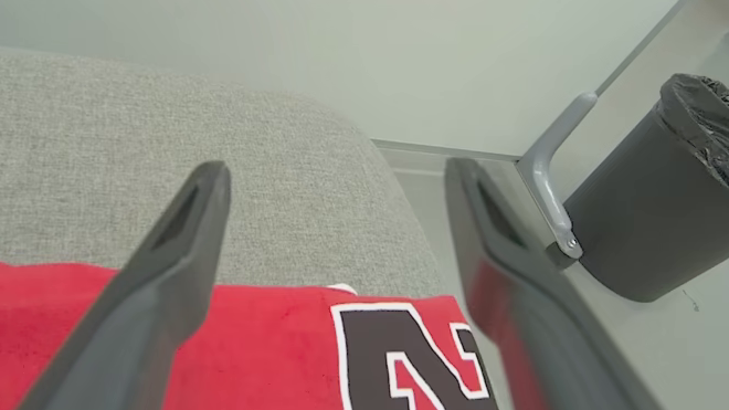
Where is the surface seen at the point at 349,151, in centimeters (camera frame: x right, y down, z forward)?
(-1.0, -3.7, 38.1)

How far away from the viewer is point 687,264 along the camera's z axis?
3.189 feet

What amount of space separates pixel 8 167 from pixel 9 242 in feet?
0.140

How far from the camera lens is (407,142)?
34.83 inches

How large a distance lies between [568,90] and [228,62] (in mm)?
554

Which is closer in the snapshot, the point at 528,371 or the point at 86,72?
the point at 528,371

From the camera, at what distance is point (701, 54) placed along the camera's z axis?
7.338ft

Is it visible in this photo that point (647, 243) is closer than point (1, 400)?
No

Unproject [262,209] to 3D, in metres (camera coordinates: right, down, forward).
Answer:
(-0.055, 0.002, 0.297)

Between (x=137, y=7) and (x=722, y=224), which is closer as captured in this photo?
(x=137, y=7)

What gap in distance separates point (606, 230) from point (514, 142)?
23.2 centimetres

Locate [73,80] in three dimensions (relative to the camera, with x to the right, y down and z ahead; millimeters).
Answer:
(-169, -72, 297)

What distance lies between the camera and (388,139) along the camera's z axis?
0.866 m

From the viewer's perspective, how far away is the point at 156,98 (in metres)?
0.318

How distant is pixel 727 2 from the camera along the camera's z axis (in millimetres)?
3077

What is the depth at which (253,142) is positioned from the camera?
1.091ft

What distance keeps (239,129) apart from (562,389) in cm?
29.2

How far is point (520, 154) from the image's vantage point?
1000 millimetres

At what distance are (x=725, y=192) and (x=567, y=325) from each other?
913 millimetres

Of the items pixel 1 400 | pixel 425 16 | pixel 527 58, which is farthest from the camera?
pixel 527 58

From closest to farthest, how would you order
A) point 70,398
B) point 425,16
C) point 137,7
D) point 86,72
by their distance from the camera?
point 70,398 < point 86,72 < point 137,7 < point 425,16

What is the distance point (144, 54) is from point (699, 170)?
79.3cm

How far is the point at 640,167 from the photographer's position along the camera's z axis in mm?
925
